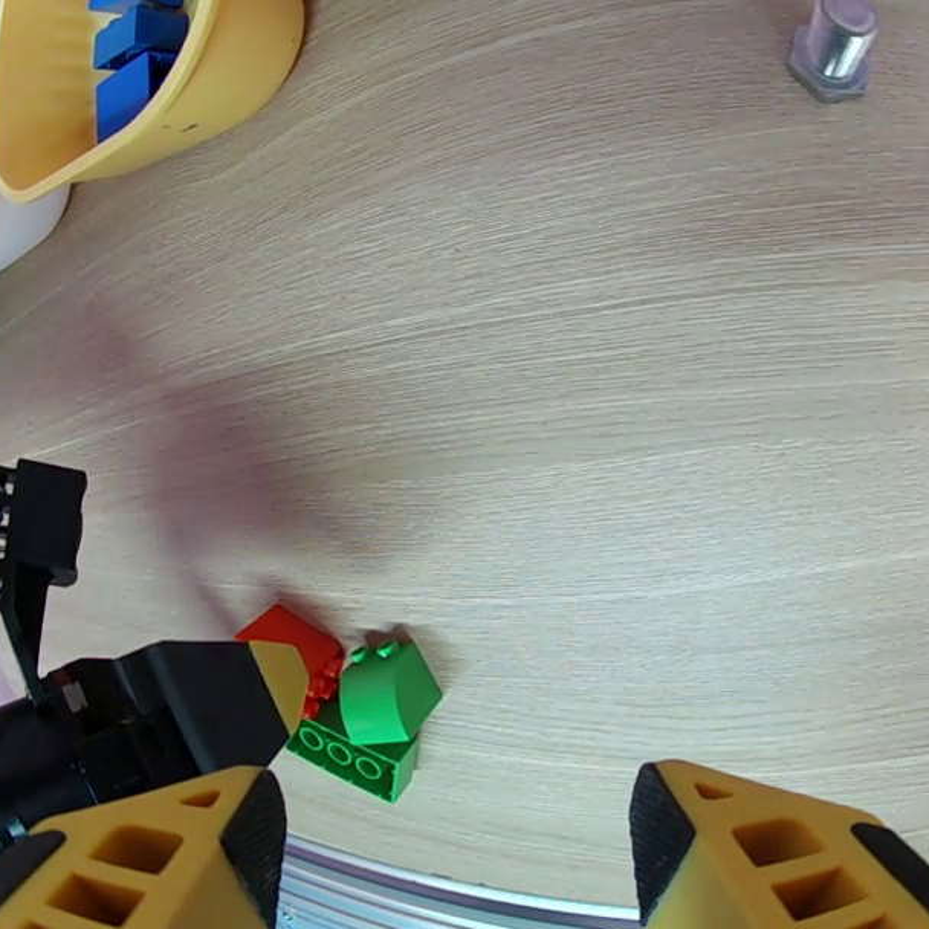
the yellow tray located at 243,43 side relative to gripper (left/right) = left
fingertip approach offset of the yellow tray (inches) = 6
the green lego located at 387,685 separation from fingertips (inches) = 6
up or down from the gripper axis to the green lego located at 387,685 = down
